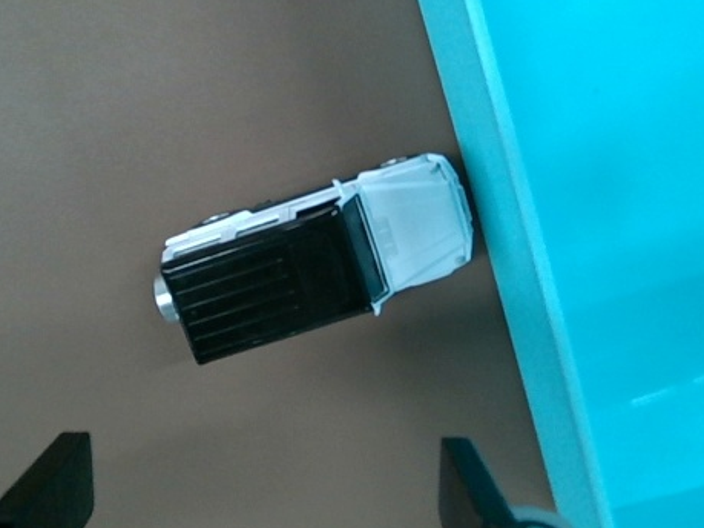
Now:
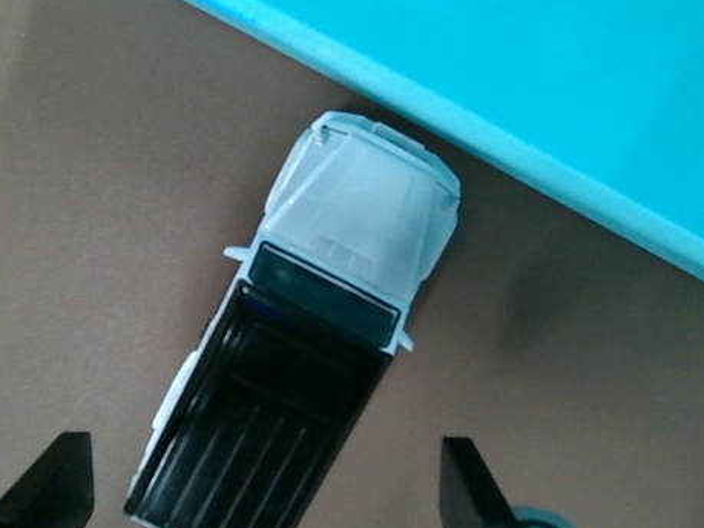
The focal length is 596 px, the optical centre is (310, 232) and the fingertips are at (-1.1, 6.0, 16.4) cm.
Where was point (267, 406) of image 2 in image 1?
[291, 279]
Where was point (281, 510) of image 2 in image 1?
[245, 336]
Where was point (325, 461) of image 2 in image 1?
[291, 331]
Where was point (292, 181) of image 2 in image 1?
[397, 176]
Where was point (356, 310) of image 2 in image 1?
[372, 272]
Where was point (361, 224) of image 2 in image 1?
[410, 230]
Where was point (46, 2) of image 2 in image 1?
out of view
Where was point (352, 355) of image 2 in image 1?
[355, 292]
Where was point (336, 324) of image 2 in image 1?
[361, 269]
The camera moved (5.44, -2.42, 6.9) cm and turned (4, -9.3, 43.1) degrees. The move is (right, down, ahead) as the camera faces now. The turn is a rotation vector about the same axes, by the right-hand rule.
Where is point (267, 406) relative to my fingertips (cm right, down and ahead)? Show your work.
In image 1: (291, 279)
Lens distortion: small
Without the rotation = (291, 279) rotated by (-4, 9.3, -43.1) degrees = (433, 283)
Shift in x = 433 - 267 = 166 px
Pixels from centre = 433 - 310 = 123 px
Depth = (focal length · move right - pixels from centre · move ahead) / shift = (596 · 5.44 - 123 · 6.9) / 166 = (3242.24 - 848.7) / 166 = 2393.54 / 166 = 14.4 cm
Right of the camera = (x - centre x) · depth / focal length = (267 - 310) · 14.4 / 596 = -1.0 cm
Down from the camera = (y - centre y) · depth / focal length = (406 - 232) · 14.4 / 596 = 4.2 cm
From the fingertips = (right, down, depth) - fingertips = (-1.0, 4.2, 14.4) - (-1.1, 6.0, 16.4) = (0.1, -1.8, -2.0) cm
Is that point where the fingertips would close? no
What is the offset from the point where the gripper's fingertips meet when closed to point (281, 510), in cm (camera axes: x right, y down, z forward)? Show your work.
In image 1: (245, 336)
Lens distortion: small
Without the rotation = (245, 336) rotated by (-4, 9.3, -43.1) degrees = (439, 358)
Shift in x = 439 - 281 = 158 px
Pixels from centre = 439 - 310 = 129 px
Depth = (focal length · move right - pixels from centre · move ahead) / shift = (596 · 5.44 - 129 · 6.9) / 158 = (3242.24 - 890.1) / 158 = 2352.14 / 158 = 14.9 cm
Right of the camera = (x - centre x) · depth / focal length = (281 - 310) · 14.9 / 596 = -0.7 cm
Down from the camera = (y - centre y) · depth / focal length = (510 - 232) · 14.9 / 596 = 6.9 cm
From the fingertips = (right, down, depth) - fingertips = (-0.7, 6.9, 14.9) - (-1.1, 6.0, 16.4) = (0.4, 0.9, -1.5) cm
Is that point where the fingertips would close? yes
